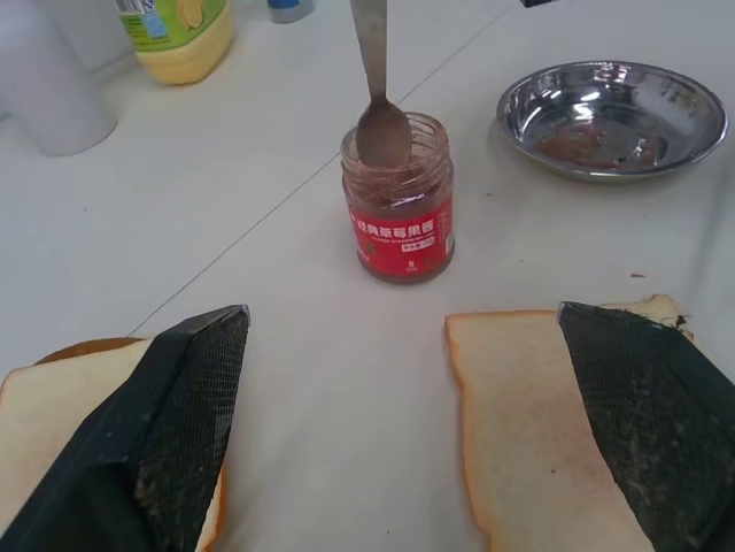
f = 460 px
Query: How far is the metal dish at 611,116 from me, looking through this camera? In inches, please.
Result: It's roughly 13 inches from the lens.
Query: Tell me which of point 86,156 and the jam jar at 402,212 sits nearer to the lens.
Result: I'd say the jam jar at 402,212.
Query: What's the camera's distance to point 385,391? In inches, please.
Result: Its depth is about 8 inches.
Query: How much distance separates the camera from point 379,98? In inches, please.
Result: It's roughly 8 inches from the lens.
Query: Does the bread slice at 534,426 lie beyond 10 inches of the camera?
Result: No.
